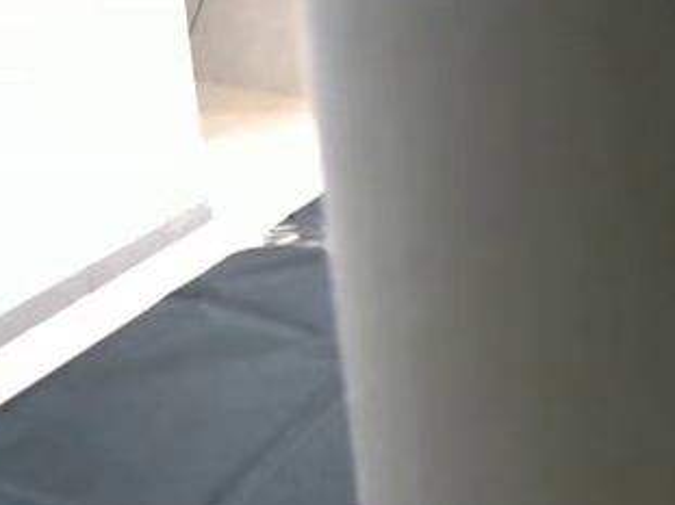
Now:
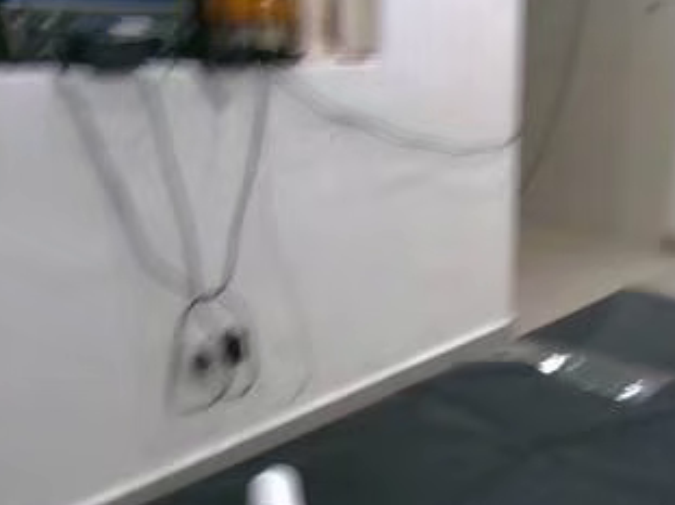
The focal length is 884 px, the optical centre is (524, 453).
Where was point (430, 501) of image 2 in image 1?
[261, 432]
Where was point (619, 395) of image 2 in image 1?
hidden
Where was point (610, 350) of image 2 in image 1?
hidden
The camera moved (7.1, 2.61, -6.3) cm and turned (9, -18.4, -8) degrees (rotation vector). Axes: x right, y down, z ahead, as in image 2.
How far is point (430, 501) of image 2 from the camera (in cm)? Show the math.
Same point in image 1: (261, 432)
Lens distortion: small
Corrected for the turn = (261, 432) rotated by (-9, 18.4, 8) degrees = (547, 555)
Shift in x = 547 - 430 = 117 px
Pixels from centre = 547 - 524 = 23 px
Depth = (focal length * move right - pixels from centre * move ahead) / shift = (884 * 7.1 - 23 * (-6.3)) / 117 = (6276.4 - (-144.9)) / 117 = 6421.3 / 117 = 54.9 cm
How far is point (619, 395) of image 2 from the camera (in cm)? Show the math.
Same point in image 1: hidden, so can't triangulate
Depth by eye ≈ 70.4 cm
